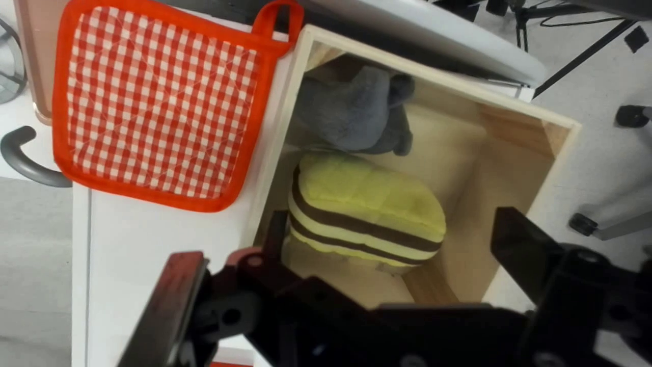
Between pixel (599, 226) and pixel (301, 177), the more distant from the lens is pixel (599, 226).
Going straight from pixel (301, 177) to pixel (308, 193) covers 0.012 metres.
In terms of distance to the camera, between pixel (46, 103) and pixel (156, 92) the larger belongs to pixel (46, 103).
When pixel (308, 193) and pixel (598, 203) are compared by distance to the camera, the closer is pixel (308, 193).
Pixel (156, 92) and pixel (46, 103) sit about 0.476 metres from each other.
